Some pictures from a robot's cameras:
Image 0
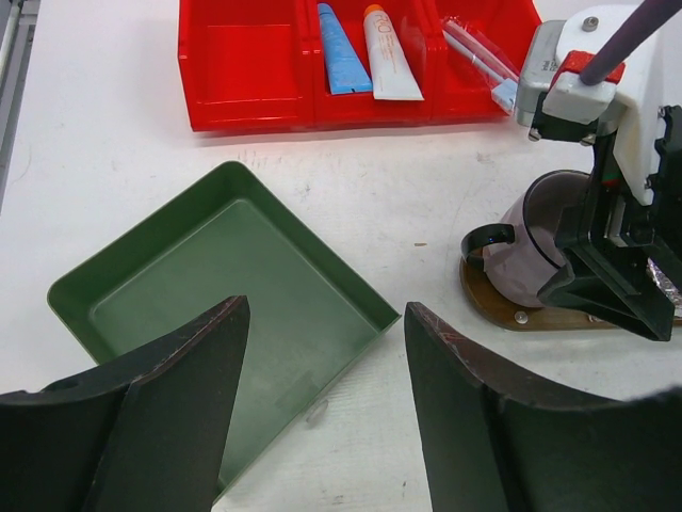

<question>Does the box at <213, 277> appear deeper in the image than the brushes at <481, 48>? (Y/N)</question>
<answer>N</answer>
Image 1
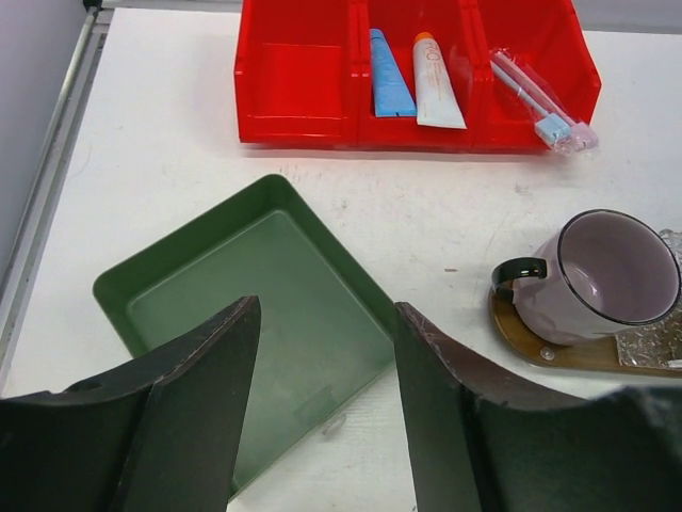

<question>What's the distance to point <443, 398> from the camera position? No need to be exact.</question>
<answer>roughly 75 millimetres</answer>
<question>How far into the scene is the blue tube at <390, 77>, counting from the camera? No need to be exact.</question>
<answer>roughly 448 millimetres</answer>
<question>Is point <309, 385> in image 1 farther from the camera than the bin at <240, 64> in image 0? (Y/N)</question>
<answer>N</answer>
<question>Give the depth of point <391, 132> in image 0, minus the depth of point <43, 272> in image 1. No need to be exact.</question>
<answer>68 millimetres</answer>
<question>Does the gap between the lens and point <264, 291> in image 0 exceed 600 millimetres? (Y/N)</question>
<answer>N</answer>
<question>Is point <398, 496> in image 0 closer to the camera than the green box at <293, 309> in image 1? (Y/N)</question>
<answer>Y</answer>
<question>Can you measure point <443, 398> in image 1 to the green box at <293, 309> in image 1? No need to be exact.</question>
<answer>roughly 317 millimetres</answer>
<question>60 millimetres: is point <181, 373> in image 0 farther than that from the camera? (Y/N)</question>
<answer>Y</answer>
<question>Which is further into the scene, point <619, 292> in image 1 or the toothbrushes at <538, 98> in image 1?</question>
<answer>the toothbrushes at <538, 98> in image 1</answer>
